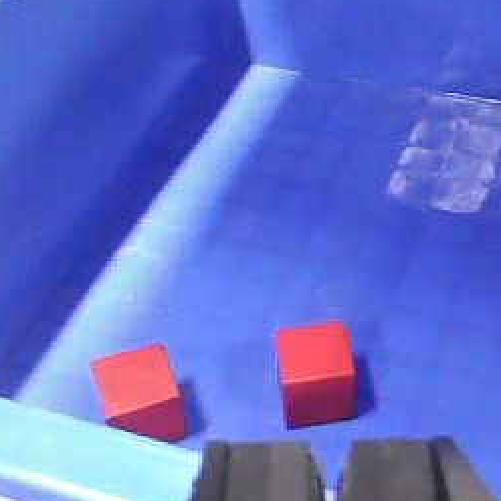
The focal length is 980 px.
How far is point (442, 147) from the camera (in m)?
0.651
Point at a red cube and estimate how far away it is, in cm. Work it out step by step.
Position in the image: (315, 353)
Endpoints: (312, 325), (324, 421)
Span in the image = √((324 − 312)² + (421 − 325)²) = 97 px
True span ≈ 4.6 cm
Depth = focal length × true span / span in the image = 980 × 4.6 / 97 = 46.5 cm
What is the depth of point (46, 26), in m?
0.507
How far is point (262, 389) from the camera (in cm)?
49.2
